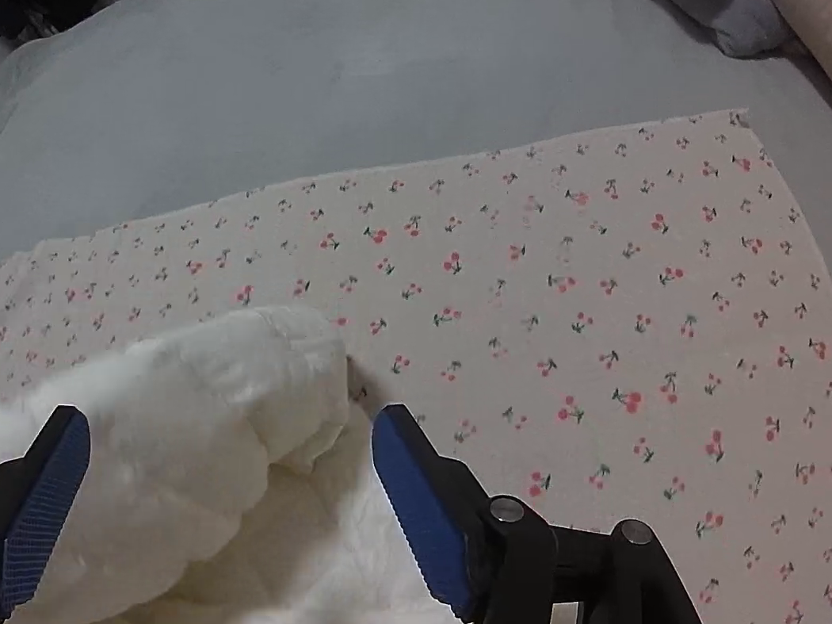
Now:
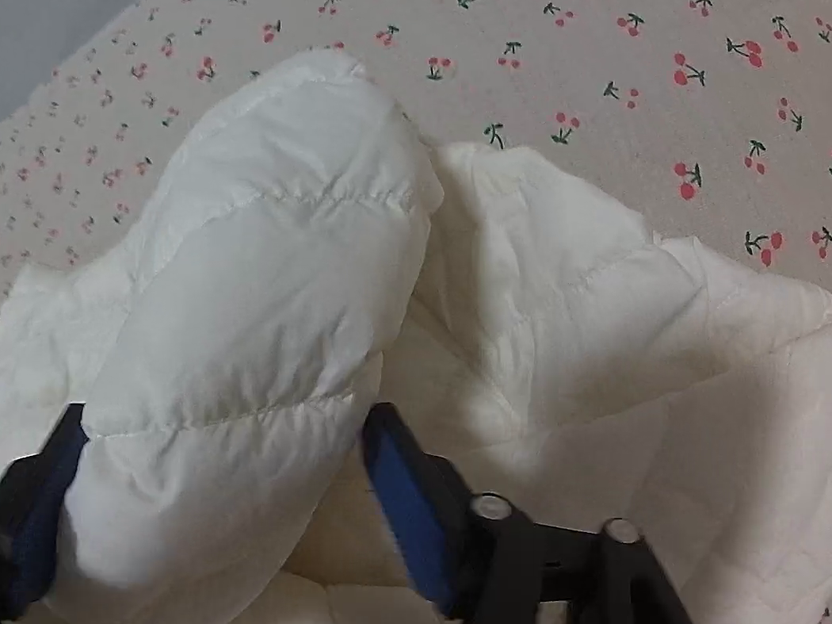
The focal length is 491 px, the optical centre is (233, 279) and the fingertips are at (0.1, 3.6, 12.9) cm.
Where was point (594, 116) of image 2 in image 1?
[487, 429]
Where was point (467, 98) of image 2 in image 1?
[409, 394]
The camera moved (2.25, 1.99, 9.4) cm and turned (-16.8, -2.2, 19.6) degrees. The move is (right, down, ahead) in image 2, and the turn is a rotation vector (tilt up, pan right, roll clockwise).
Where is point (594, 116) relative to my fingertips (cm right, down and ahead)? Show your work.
In image 1: (487, 429)
Lens distortion: too large to triangulate
Depth ≈ 13.3 cm
Right of the camera ≈ 12.9 cm
Down from the camera ≈ -5.8 cm
From the fingertips = (right, down, depth) − fingertips = (12.9, -5.8, 13.3) − (0.1, 3.6, 12.9) = (12.8, -9.4, 0.4) cm
Between the fingers? no
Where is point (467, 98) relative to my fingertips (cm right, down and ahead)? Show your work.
In image 1: (409, 394)
Lens distortion: too large to triangulate
Depth ≈ 16.6 cm
Right of the camera ≈ 9.1 cm
Down from the camera ≈ -7.0 cm
From the fingertips = (right, down, depth) − fingertips = (9.1, -7.0, 16.6) − (0.1, 3.6, 12.9) = (9.0, -10.6, 3.7) cm
Between the fingers? no
